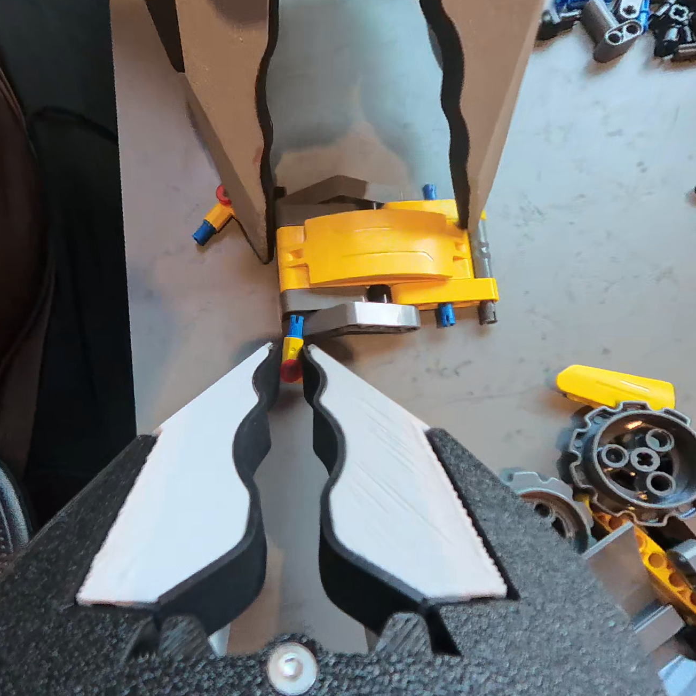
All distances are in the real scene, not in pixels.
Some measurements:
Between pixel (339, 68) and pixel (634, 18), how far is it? 5 in.
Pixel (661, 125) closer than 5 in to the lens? Nope.
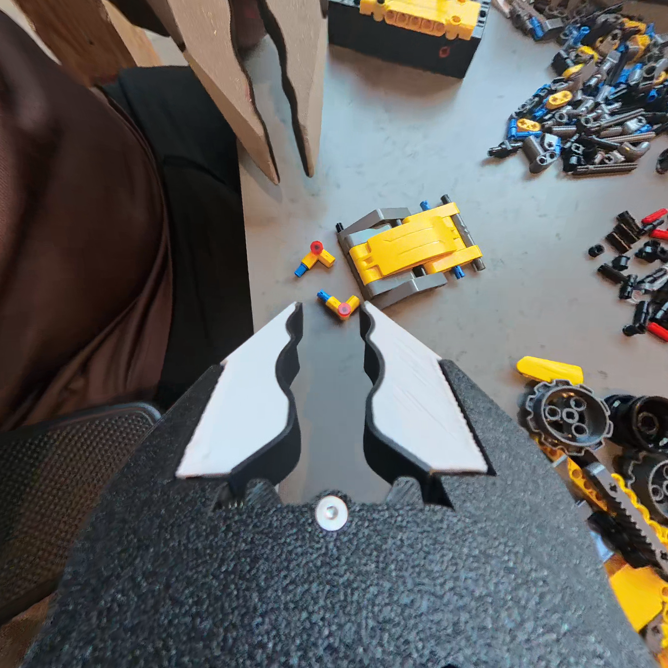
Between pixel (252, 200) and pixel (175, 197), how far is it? 6 in.
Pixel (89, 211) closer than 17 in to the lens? Yep.
